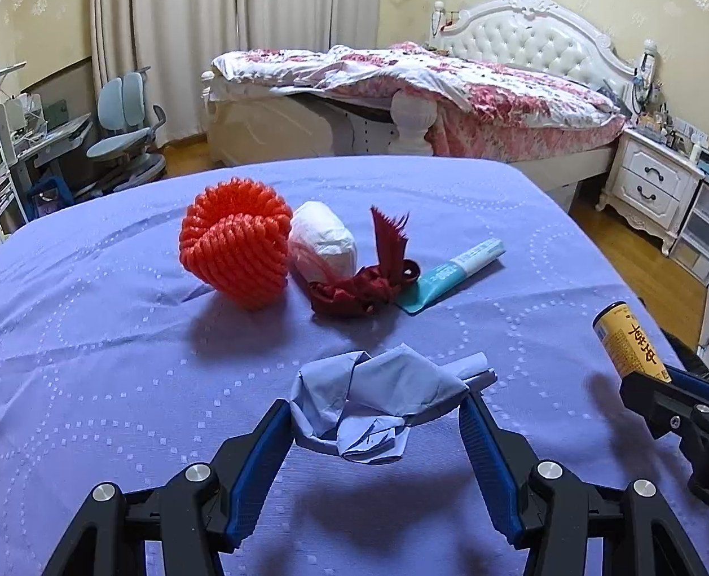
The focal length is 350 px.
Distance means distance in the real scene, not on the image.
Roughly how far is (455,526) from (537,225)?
0.26 metres

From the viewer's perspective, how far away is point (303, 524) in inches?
4.41

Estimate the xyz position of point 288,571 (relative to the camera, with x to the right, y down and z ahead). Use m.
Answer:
(-0.027, 0.106, 0.097)

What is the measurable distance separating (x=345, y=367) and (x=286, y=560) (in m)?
0.08

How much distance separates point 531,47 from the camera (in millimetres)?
1790

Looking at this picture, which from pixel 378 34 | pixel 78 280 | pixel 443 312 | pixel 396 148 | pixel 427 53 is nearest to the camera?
pixel 443 312

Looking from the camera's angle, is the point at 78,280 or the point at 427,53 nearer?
the point at 78,280

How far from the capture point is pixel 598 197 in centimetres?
168.2

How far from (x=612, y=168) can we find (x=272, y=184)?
2.00m

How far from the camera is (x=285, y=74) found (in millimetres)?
911

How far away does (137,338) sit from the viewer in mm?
186

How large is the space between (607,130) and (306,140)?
1.41 metres

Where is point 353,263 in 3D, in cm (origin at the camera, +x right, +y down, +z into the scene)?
(0.0, -1.5, 20.6)

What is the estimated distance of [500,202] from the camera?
30.9 cm

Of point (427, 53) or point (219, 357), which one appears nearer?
point (219, 357)

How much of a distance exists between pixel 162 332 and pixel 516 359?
0.687ft

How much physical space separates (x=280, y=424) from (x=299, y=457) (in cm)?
4.5

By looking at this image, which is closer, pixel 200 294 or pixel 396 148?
pixel 200 294

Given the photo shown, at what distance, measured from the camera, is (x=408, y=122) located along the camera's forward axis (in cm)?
62.7

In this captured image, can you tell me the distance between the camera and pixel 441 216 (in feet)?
0.93

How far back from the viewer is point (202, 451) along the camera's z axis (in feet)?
0.44

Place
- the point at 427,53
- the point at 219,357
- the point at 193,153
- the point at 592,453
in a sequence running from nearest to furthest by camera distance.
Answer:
the point at 592,453 → the point at 219,357 → the point at 427,53 → the point at 193,153

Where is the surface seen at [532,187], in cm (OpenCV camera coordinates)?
(19.9, -11.8, 34.3)
